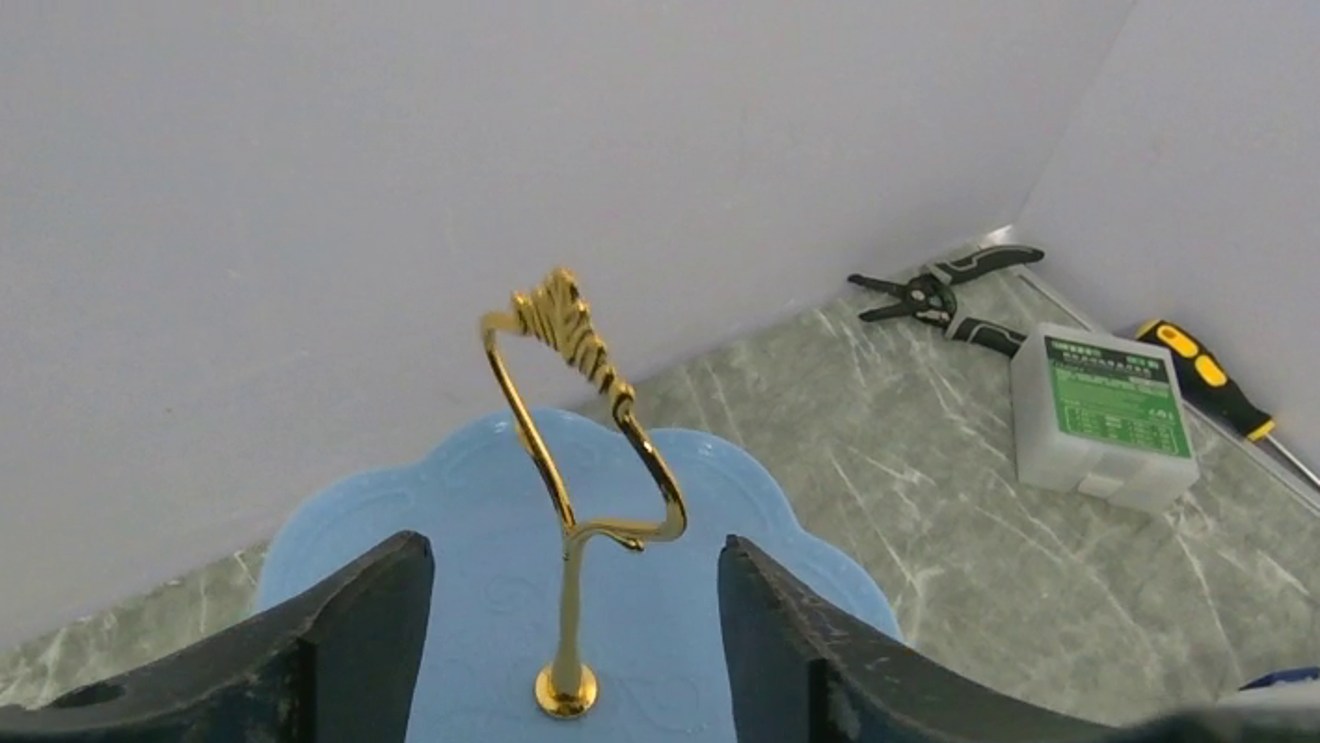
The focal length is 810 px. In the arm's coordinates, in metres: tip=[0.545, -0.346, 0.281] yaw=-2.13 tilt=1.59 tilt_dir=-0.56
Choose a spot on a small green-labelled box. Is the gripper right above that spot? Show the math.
Small green-labelled box: at (1106, 414)
Going straight down, the gripper lands at: (568, 602)
Error right in the image ≈ 0.314 m
Error up in the image ≈ 0.240 m
Image right, in the arm's axes = (cos(yaw), sin(yaw)) = (cos(-2.13), sin(-2.13)) = (-0.531, -0.848)
Image up, in the arm's axes = (-sin(yaw), cos(yaw)) = (0.848, -0.531)
Move = error right · image right + error up · image up = 0.314 · (-0.531, -0.848) + 0.240 · (0.848, -0.531) = (0.037, -0.394) m
Goal = tip + move = (0.545, -0.346) + (0.037, -0.394) = (0.582, -0.740) m
Length of the move = √(0.037² + (-0.394)²) = 0.396 m
Lined up (within 0.02 m)? 0.396 ≥ 0.02, so no
